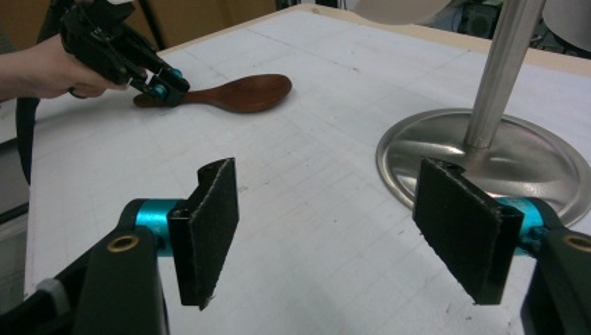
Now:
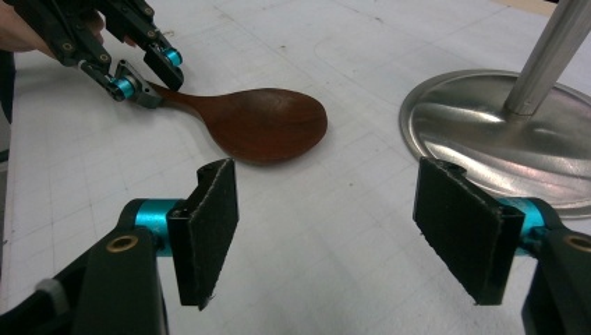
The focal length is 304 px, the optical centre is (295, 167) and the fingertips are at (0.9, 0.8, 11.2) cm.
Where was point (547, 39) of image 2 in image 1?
[490, 73]
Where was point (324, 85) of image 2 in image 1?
[308, 132]
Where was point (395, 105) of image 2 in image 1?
[372, 146]
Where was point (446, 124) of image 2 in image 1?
[417, 159]
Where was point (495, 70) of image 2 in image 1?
[460, 108]
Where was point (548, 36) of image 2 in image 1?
[491, 70]
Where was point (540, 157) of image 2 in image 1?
[499, 183]
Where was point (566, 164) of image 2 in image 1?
[524, 187]
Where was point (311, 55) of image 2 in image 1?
[297, 105]
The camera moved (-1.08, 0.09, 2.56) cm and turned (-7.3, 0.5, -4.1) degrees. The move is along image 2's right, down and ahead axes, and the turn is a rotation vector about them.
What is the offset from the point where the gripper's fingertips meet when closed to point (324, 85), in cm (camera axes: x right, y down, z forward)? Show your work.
In image 1: (308, 132)
Lens distortion: small
With the camera's turn undone = (308, 132) rotated by (7.3, -0.5, 4.1) degrees = (310, 93)
Disparity in x = 310 - 324 = -14 px
Pixels from centre = 310 - 295 = 15 px
Depth = (focal length * move right - pixels from centre * move ahead) / disparity = (304 * (-1.08) - 15 * 2.56) / (-14) = (-328.32 - 38.4) / (-14) = -366.72 / (-14) = 26.2 cm
Right of the camera = (x - centre x) * depth / focal length = (324 - 295) * 26.2 / 304 = 2.5 cm
Down from the camera = (y - centre y) * depth / focal length = (85 - 167) * 26.2 / 304 = -7.1 cm
Offset = (right, down, depth) - fingertips = (2.5, -7.1, 26.2) - (0.9, 0.8, 11.2) = (1.6, -7.9, 15.0) cm
Would the fingertips close on that exact spot? no
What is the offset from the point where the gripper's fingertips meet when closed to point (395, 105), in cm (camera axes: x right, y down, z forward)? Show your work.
In image 1: (372, 146)
Lens distortion: small
With the camera's turn undone = (372, 146) rotated by (7.3, -0.5, 4.1) degrees = (373, 112)
Disparity in x = 373 - 395 = -22 px
Pixels from centre = 373 - 295 = 78 px
Depth = (focal length * move right - pixels from centre * move ahead) / disparity = (304 * (-1.08) - 78 * 2.56) / (-22) = (-328.32 - 199.68) / (-22) = -528 / (-22) = 24.0 cm
Right of the camera = (x - centre x) * depth / focal length = (395 - 295) * 24.0 / 304 = 7.9 cm
Down from the camera = (y - centre y) * depth / focal length = (105 - 167) * 24.0 / 304 = -4.9 cm
Offset = (right, down, depth) - fingertips = (7.9, -4.9, 24.0) - (0.9, 0.8, 11.2) = (7.0, -5.7, 12.8) cm
Would the fingertips close on that exact spot? no
